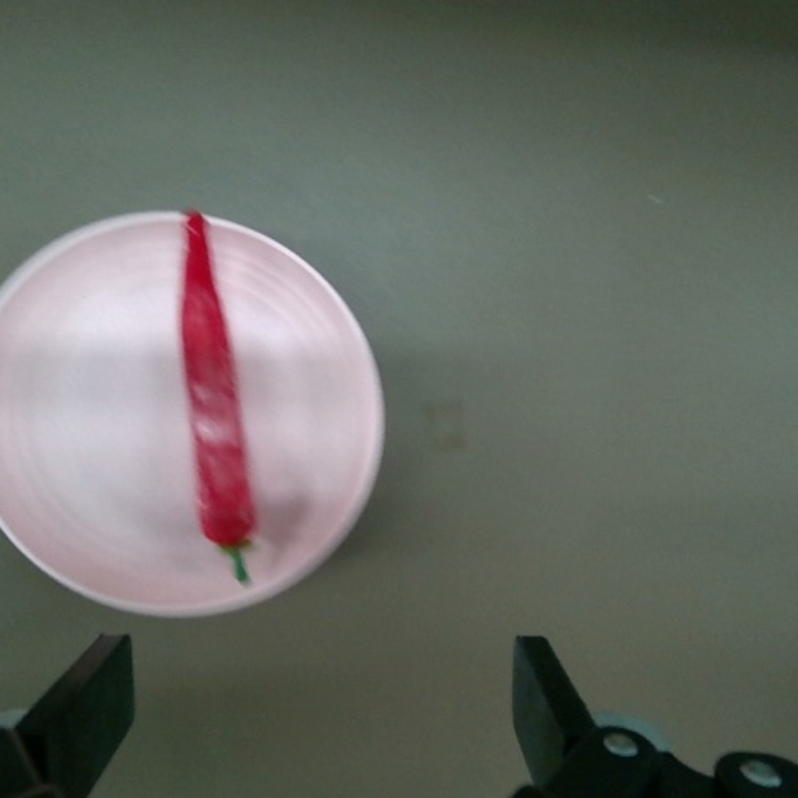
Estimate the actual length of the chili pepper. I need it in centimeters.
18.2 centimetres
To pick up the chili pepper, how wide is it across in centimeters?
2.5 centimetres
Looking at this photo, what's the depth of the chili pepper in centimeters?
32.5 centimetres
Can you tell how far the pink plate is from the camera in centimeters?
31.7 centimetres
